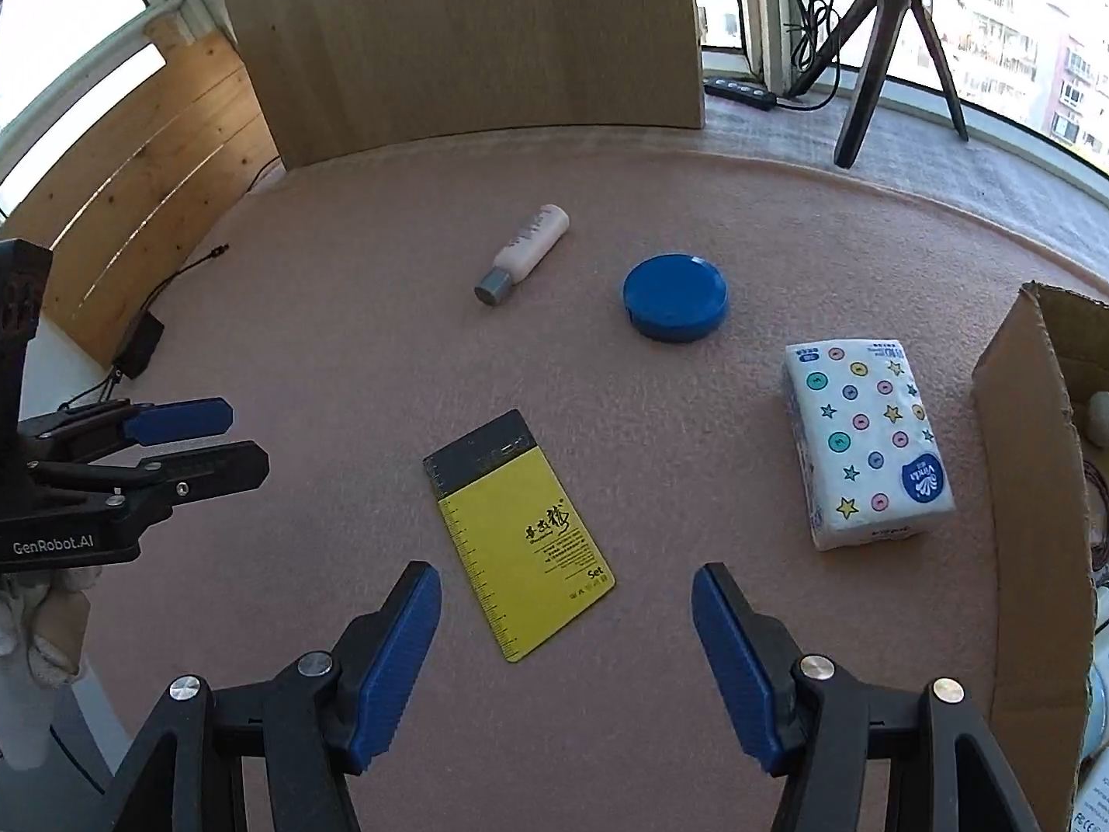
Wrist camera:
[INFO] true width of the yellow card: 2.0 inches.
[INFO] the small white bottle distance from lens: 9.7 inches.
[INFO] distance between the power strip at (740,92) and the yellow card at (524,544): 16.2 inches.
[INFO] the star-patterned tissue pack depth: 5.6 inches.
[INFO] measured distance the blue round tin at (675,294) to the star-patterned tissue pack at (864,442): 4.3 inches.
